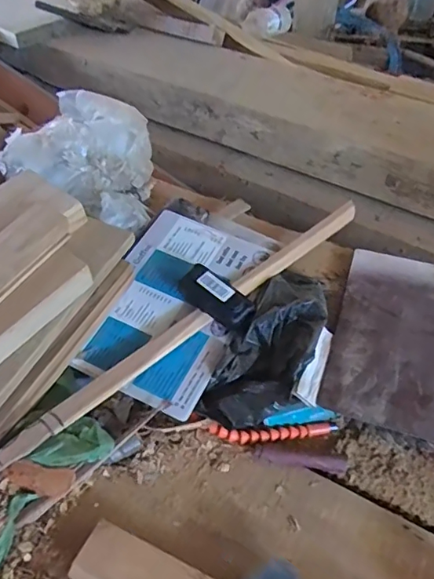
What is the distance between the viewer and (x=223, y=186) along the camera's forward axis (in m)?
1.09

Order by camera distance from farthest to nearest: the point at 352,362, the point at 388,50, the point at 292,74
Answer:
the point at 388,50 → the point at 292,74 → the point at 352,362

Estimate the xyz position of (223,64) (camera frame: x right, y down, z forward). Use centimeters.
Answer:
(1.6, -56.0, 127.3)

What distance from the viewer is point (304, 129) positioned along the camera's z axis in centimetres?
101.0

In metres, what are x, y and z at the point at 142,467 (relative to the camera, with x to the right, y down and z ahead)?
(-0.088, 0.210, 0.591)

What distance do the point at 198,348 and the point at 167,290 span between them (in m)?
0.11

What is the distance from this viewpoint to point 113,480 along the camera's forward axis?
582 millimetres

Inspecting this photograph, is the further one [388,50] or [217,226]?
[388,50]

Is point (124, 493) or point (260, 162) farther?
point (260, 162)

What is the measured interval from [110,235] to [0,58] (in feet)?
3.00

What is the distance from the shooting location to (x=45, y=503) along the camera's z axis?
0.55 metres

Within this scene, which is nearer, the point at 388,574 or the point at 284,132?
the point at 388,574

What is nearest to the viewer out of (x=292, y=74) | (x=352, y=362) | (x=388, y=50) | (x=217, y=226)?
(x=352, y=362)

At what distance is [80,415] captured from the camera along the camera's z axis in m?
0.59

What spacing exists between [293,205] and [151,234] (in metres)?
0.40

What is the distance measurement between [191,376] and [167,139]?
77.5cm

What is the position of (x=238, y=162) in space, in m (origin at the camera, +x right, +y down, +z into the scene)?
(0.050, -0.286, 1.149)

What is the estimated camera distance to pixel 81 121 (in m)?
0.82

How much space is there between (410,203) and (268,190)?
0.29 m

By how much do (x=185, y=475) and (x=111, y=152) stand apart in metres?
0.51

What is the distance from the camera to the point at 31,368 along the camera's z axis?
56.5 centimetres

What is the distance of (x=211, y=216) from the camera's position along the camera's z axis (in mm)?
814

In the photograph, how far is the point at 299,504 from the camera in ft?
1.89
